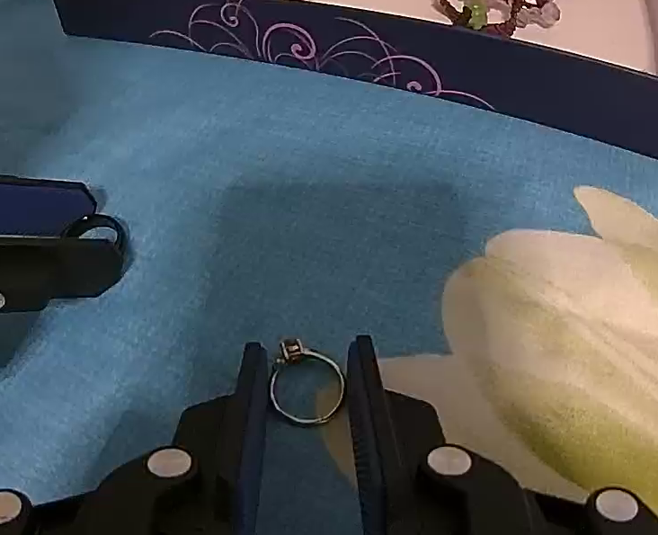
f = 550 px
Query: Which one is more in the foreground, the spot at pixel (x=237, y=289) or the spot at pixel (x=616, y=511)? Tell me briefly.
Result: the spot at pixel (x=616, y=511)
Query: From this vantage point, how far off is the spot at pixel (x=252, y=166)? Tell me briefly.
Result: 0.178 meters, roughly.
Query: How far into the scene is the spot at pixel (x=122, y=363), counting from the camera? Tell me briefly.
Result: Depth: 0.135 meters.
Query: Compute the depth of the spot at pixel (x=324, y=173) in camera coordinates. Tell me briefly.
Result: About 0.175 meters from the camera.
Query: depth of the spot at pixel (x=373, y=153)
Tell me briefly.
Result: Approximately 0.180 meters.
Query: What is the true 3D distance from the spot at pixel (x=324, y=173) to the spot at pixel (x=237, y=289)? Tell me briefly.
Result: approx 0.050 meters
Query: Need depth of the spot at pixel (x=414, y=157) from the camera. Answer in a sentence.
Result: It's roughly 0.177 meters from the lens.
